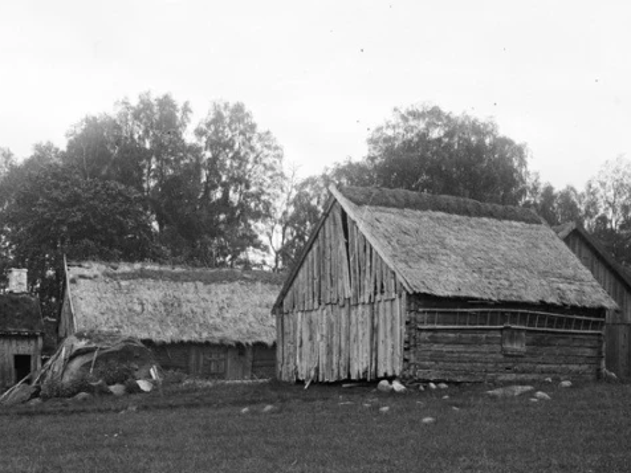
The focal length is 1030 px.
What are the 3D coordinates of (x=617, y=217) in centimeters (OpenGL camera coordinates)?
(2030, 125, -7093)

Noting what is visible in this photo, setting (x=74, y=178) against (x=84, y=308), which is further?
(x=74, y=178)

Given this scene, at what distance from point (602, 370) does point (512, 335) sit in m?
4.61

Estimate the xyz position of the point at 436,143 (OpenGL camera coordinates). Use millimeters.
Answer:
(7762, 5951, -66936)

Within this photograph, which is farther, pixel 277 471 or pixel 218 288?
pixel 218 288

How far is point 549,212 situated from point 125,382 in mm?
41605

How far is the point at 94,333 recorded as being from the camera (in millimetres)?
39016

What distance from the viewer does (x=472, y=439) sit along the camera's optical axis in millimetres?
18608

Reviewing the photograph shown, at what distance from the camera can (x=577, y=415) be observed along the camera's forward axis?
864 inches

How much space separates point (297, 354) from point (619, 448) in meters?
20.5

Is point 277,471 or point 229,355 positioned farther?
point 229,355

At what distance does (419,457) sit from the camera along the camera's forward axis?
1644 cm

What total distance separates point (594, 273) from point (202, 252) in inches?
1385

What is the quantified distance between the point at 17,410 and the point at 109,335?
9832mm

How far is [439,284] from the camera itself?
31.6 metres

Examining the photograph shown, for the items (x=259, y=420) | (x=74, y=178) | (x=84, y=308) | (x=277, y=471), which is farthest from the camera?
(x=74, y=178)

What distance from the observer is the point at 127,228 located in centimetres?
6256

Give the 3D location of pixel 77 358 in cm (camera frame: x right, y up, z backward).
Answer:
(-851, -436, -3659)

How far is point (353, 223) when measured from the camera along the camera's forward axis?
3418cm

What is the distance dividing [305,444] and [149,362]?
64.7 ft

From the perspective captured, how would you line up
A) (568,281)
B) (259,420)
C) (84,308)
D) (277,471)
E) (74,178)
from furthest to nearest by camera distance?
(74,178) → (84,308) → (568,281) → (259,420) → (277,471)

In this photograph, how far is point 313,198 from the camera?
69366 millimetres

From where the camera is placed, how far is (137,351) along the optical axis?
123 feet
